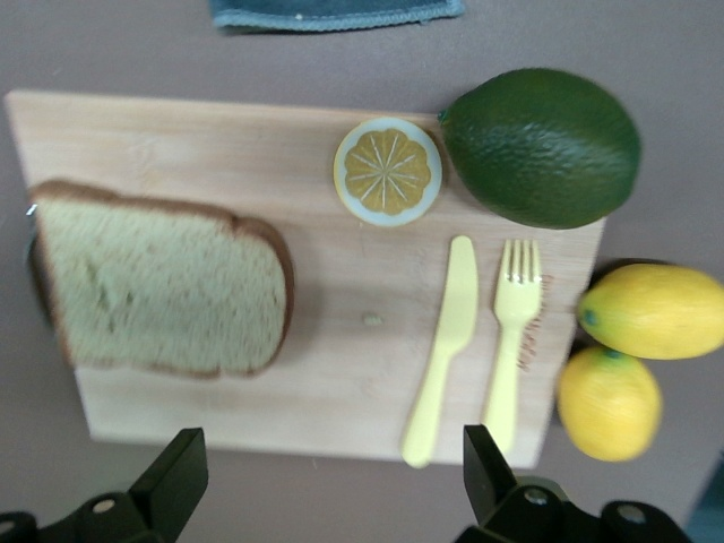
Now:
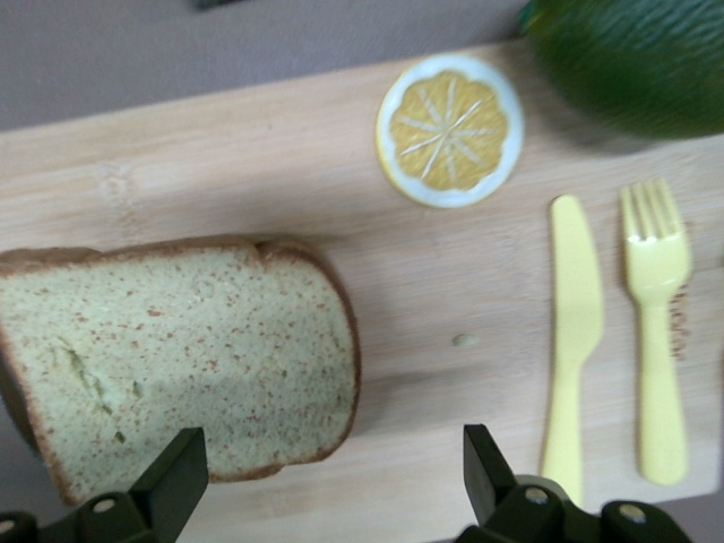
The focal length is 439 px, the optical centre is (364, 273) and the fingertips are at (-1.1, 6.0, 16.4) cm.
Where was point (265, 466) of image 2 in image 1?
[209, 371]
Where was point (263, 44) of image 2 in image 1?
[268, 73]
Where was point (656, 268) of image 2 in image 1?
[518, 303]
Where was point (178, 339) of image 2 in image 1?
[164, 272]
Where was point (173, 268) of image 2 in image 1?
[170, 223]
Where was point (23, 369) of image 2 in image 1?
[52, 267]
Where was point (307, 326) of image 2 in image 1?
[256, 284]
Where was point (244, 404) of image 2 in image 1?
[202, 326]
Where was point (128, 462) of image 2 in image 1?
[114, 345]
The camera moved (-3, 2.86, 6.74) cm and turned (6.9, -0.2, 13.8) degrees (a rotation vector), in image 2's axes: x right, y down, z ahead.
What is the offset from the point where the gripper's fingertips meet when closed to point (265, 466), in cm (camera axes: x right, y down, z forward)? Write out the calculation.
In image 1: (209, 371)
Lens distortion: small
Without the rotation = (209, 371) rotated by (-6.9, 0.2, -13.8) degrees = (240, 464)
Disparity in x = 240 − 265 = -25 px
Pixels from centre = 240 − 364 = -124 px
Depth = (focal length × move right − pixels from centre × move ahead) / disparity = (439 × (-3) − (-124) × 6.74) / (-25) = (-1317 − (-835.76)) / (-25) = -481.24 / (-25) = 19.2 cm
Right of the camera = (x − centre x) × depth / focal length = (265 − 364) × 19.2 / 439 = -4.3 cm
Down from the camera = (y − centre y) × depth / focal length = (466 − 273) × 19.2 / 439 = 8.4 cm
Offset = (right, down, depth) − fingertips = (-4.3, 8.4, 19.2) − (-1.1, 6.0, 16.4) = (-3.2, 2.4, 2.8) cm
Between the fingers? no
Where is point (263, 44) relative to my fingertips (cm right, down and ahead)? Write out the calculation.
In image 1: (268, 73)
Lens distortion: small
Without the rotation = (268, 73) rotated by (-6.9, 0.2, -13.8) degrees = (237, 160)
Disparity in y = 160 − 44 = 116 px
Pixels from centre = 160 − 273 = -113 px
Depth = (focal length × move down − pixels from centre × move ahead) / disparity = (439 × 2.86 − (-113) × 6.74) / 116 = (1255.54 − (-761.62)) / 116 = 2017.16 / 116 = 17.4 cm
Right of the camera ≈ -4.1 cm
Down from the camera ≈ -9.2 cm
Offset = (right, down, depth) − fingertips = (-4.1, -9.2, 17.4) − (-1.1, 6.0, 16.4) = (-3.0, -15.2, 1.0) cm
Between the fingers? no
